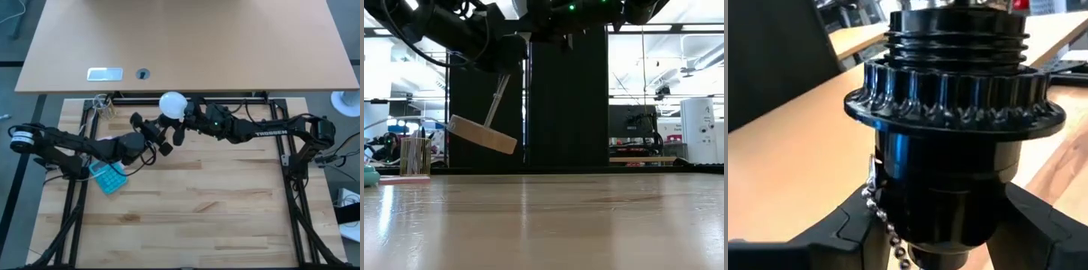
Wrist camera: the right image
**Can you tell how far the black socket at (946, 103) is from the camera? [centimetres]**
6.8 centimetres

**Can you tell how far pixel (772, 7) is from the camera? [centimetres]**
102.2 centimetres

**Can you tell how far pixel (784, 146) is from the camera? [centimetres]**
82.2 centimetres

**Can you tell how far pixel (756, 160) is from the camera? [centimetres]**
80.2 centimetres

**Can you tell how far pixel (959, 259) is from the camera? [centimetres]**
8.7 centimetres

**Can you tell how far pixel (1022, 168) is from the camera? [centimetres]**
43.4 centimetres

